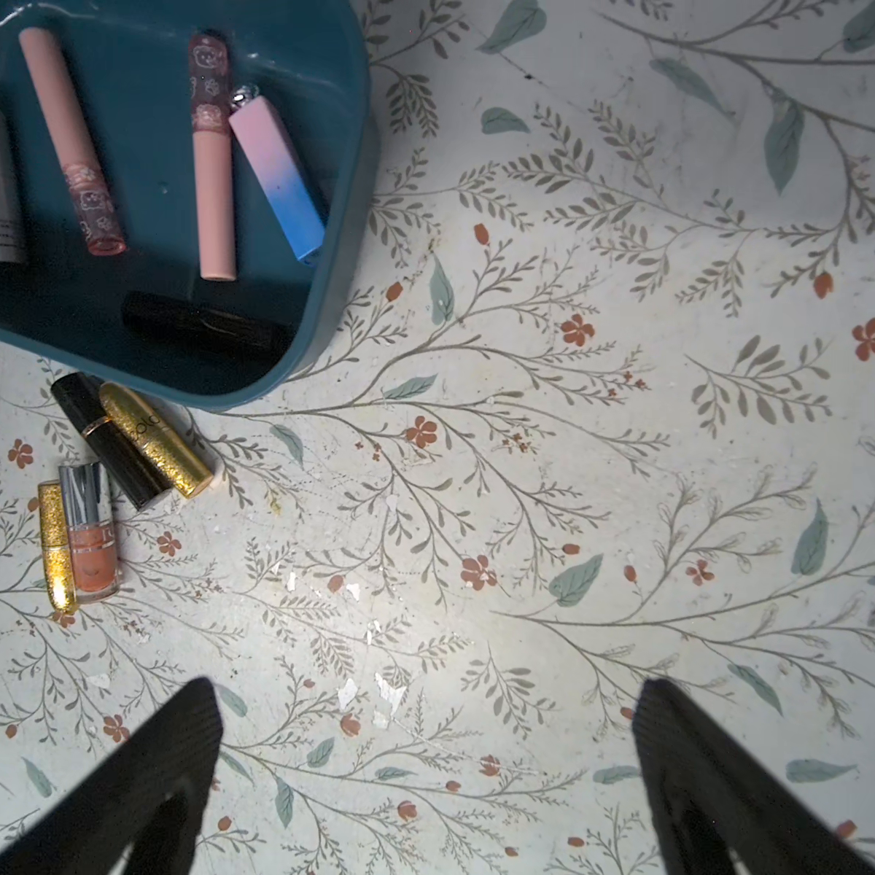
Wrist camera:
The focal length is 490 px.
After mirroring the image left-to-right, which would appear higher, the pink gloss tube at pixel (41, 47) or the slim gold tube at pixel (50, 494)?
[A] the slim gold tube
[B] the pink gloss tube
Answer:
B
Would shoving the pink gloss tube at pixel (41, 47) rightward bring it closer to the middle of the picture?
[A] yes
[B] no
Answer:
A
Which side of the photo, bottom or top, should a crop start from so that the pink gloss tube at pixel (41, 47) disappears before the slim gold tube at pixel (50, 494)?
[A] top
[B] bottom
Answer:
A
